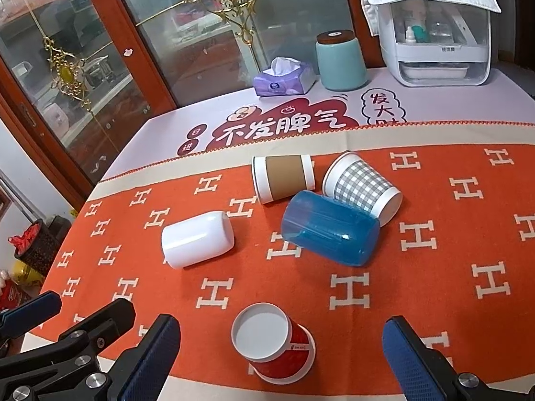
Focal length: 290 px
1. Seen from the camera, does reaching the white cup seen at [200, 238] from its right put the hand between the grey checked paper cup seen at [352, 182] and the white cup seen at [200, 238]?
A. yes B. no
A
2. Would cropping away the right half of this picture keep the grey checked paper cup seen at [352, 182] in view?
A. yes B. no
B
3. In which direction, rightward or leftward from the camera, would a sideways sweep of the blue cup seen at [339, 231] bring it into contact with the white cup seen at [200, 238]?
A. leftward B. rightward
A
